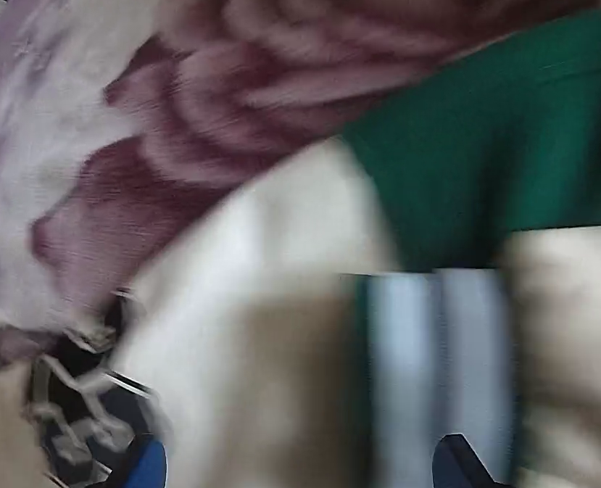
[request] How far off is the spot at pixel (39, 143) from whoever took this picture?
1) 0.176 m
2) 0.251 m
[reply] 2
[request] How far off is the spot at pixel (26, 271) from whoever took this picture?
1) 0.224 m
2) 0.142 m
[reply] 1
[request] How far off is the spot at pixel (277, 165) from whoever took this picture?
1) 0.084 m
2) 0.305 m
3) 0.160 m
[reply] 3
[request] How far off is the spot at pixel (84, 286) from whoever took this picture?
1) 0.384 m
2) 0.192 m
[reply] 2
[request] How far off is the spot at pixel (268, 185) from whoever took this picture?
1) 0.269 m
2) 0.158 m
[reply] 2
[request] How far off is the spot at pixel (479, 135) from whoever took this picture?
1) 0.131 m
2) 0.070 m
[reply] 1
